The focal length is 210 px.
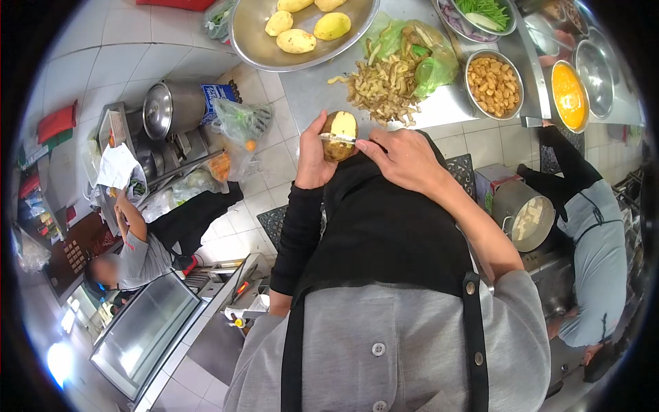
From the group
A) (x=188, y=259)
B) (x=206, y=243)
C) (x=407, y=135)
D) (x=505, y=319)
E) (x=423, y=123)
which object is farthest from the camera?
(x=206, y=243)

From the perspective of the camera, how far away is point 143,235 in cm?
65.9

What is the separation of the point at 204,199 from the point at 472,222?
144.5cm

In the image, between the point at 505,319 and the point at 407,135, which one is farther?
the point at 407,135

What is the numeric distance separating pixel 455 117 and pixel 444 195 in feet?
0.96

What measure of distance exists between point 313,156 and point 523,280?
409 millimetres

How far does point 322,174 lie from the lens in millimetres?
365

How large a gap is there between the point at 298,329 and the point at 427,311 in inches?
5.42

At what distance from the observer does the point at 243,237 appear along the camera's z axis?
198.5cm

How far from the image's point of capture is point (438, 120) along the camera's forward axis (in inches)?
17.71

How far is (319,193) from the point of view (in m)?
0.38

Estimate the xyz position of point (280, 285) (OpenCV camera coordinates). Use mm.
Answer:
(-105, 141, 377)

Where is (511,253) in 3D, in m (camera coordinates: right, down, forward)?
(0.326, 0.077, 0.283)

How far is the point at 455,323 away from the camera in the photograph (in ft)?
0.52

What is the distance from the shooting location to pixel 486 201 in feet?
3.69

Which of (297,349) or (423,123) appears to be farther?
(423,123)

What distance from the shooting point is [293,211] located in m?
0.38

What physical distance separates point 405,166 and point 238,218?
1.93 metres

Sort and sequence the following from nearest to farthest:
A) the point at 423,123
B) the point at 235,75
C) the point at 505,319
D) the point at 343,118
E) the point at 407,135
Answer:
the point at 505,319, the point at 407,135, the point at 343,118, the point at 423,123, the point at 235,75

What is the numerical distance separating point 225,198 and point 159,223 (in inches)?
27.44

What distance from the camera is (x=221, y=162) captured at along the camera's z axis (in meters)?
1.54

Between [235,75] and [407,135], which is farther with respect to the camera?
[235,75]

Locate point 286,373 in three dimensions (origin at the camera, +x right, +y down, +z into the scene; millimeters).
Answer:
(-49, 164, 163)
